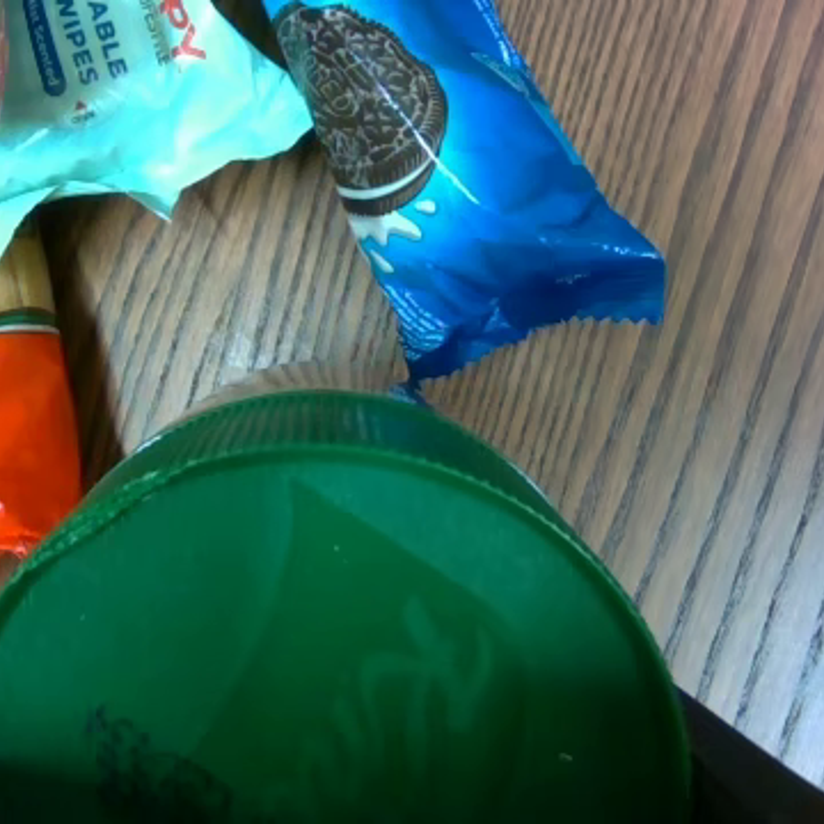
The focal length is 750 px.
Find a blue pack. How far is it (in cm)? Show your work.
Position in the image: (506, 255)
Opposite edges: (346, 206), (555, 123)
Size in the image = sqrt((555 - 346)^2 + (206 - 123)^2) = 225 px
True size: about 4.2 cm
Distance = focal length * true size / size in the image = 750 * 4.2 / 225 = 14.0 cm
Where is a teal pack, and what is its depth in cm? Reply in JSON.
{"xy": [149, 101], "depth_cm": 14.7}
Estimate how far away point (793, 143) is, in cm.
16.1
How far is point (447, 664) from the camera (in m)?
0.063
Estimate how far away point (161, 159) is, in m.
0.152
